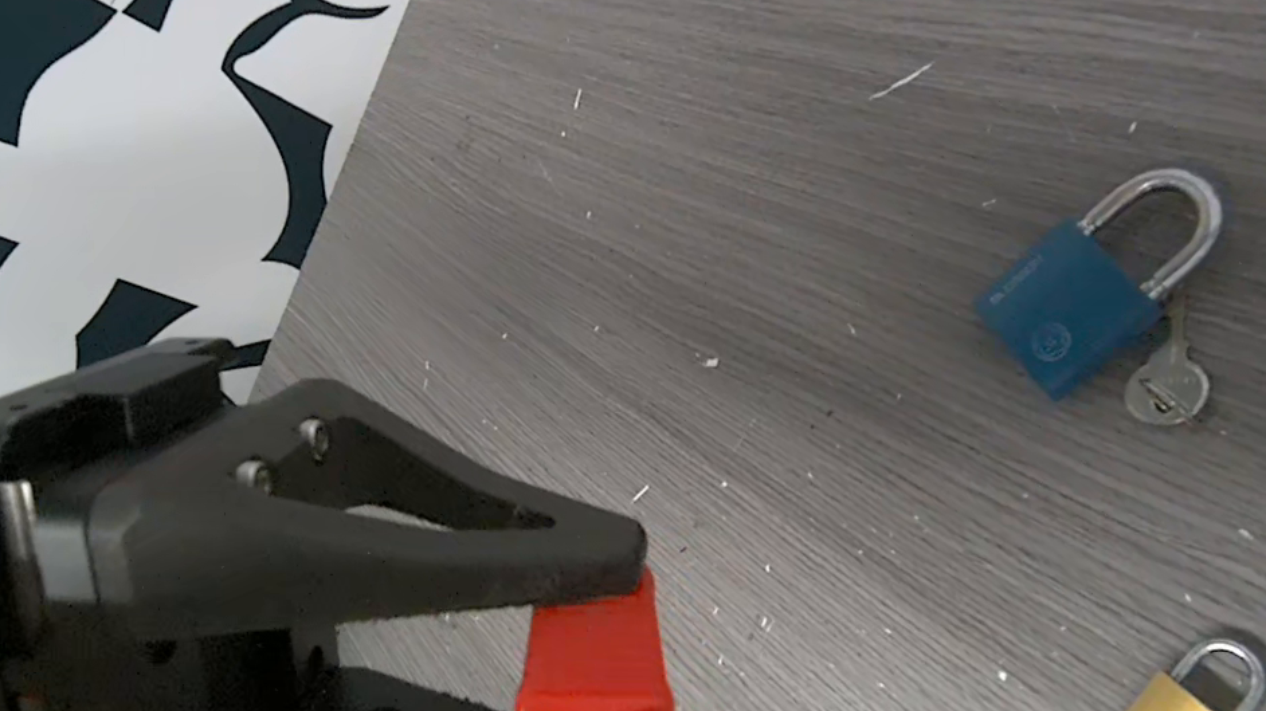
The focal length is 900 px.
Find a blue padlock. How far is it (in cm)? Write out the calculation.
Location: (1067, 309)
Endpoints: (1073, 222), (1156, 323)
Size in pixels = √((1156 − 1073)² + (323 − 222)²) = 131 px
Real size ≈ 3.4 cm
Depth = focal length × real size / size in pixels = 900 × 3.4 / 131 = 23.4 cm
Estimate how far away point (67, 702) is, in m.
0.14
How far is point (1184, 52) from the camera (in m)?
0.26
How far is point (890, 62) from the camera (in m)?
0.33
